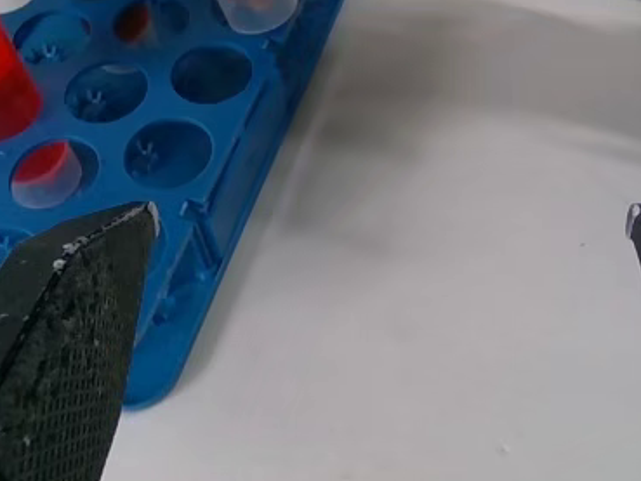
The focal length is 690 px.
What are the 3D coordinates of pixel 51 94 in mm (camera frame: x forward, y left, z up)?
(229, 91, 49)

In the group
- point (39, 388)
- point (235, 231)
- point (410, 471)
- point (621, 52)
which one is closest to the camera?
point (39, 388)

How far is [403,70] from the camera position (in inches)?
11.26

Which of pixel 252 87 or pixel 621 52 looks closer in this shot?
pixel 252 87

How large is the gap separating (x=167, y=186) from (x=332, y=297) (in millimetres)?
67

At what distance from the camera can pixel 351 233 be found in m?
0.250

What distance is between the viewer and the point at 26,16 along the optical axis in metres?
0.246

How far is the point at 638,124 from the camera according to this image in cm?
26.7

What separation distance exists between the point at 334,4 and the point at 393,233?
116mm

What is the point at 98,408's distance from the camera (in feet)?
0.263

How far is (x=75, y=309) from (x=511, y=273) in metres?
0.189

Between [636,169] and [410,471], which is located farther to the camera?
[636,169]

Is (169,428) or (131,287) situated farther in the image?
(169,428)

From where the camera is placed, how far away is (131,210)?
9.3cm

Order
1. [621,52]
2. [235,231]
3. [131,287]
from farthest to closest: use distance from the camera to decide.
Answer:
[621,52], [235,231], [131,287]

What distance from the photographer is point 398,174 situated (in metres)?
0.262

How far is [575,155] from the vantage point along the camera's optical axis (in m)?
0.261

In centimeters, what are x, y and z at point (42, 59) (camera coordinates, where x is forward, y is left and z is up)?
(24.4, 10.1, 6.5)

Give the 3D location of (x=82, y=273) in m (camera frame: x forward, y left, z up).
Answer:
(0.076, 0.026, -0.004)

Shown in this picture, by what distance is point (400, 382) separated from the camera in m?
0.224

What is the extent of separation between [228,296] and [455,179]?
95 millimetres

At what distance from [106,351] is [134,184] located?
13.6cm

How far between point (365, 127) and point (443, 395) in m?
0.109
